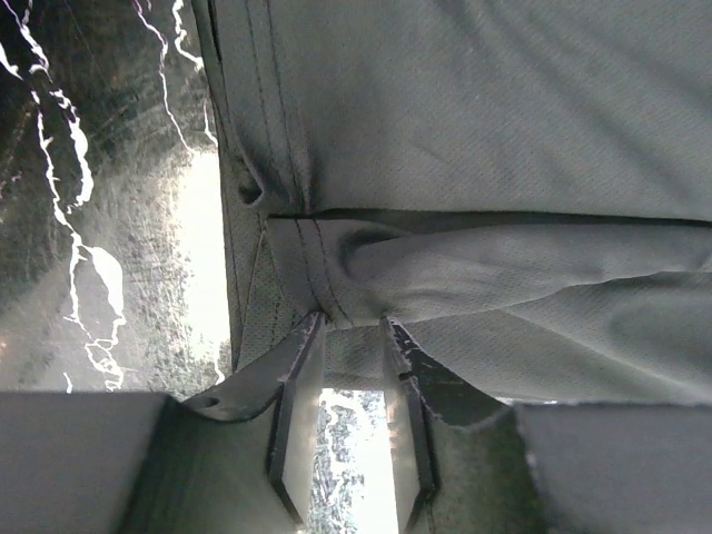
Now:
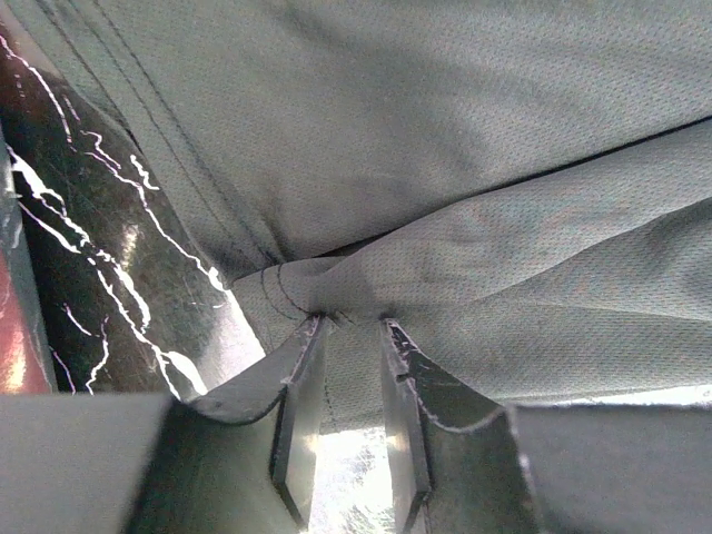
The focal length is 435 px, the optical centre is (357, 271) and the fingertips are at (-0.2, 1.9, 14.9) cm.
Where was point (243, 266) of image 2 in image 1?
[278, 190]
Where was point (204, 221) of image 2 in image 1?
[253, 124]
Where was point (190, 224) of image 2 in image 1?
[239, 120]
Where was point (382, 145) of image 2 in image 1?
[454, 124]
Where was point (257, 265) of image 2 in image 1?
[289, 194]
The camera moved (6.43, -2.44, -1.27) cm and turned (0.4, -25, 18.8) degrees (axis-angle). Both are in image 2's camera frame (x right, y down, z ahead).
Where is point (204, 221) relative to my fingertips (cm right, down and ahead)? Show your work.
Same point in image 1: (253, 124)
Lens distortion: small
With the camera's turn undone = (253, 124) rotated by (-0.4, 25, -18.8) degrees = (402, 141)
Parallax in x = 402 - 204 = 198 px
Pixels from centre = 402 - 357 = 45 px
Depth = (focal length · move right - pixels from centre · move ahead) / parallax = (435 · 6.43 - 45 · (-1.27)) / 198 = (2797.05 - (-57.15)) / 198 = 2854.2 / 198 = 14.4 cm
Right of the camera = (x - centre x) · depth / focal length = (204 - 357) · 14.4 / 435 = -5.1 cm
Down from the camera = (y - centre y) · depth / focal length = (221 - 271) · 14.4 / 435 = -1.7 cm
Offset = (right, down, depth) - fingertips = (-5.1, -1.7, 14.4) - (-0.2, 1.9, 14.9) = (-4.9, -3.6, -0.5) cm
Would closing now pinch that exact spot? no
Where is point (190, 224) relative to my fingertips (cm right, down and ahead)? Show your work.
Same point in image 1: (239, 120)
Lens distortion: small
With the camera's turn undone = (239, 120) rotated by (-0.4, 25, -18.8) degrees = (389, 143)
Parallax in x = 389 - 190 = 199 px
Pixels from centre = 389 - 357 = 32 px
Depth = (focal length · move right - pixels from centre · move ahead) / parallax = (435 · 6.43 - 32 · (-1.27)) / 199 = (2797.05 - (-40.64)) / 199 = 2837.69 / 199 = 14.3 cm
Right of the camera = (x - centre x) · depth / focal length = (190 - 357) · 14.3 / 435 = -5.5 cm
Down from the camera = (y - centre y) · depth / focal length = (224 - 271) · 14.3 / 435 = -1.5 cm
Offset = (right, down, depth) - fingertips = (-5.5, -1.5, 14.3) - (-0.2, 1.9, 14.9) = (-5.3, -3.4, -0.6) cm
Would closing now pinch that exact spot? no
